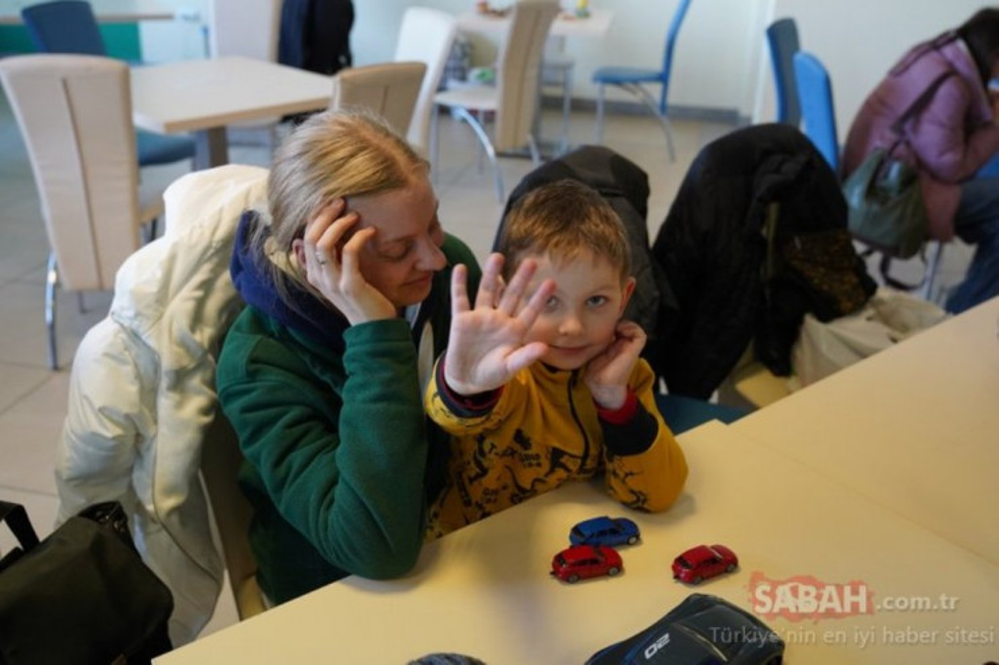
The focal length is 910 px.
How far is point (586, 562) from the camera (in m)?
1.000
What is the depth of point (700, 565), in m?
1.003
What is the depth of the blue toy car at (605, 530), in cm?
105.0
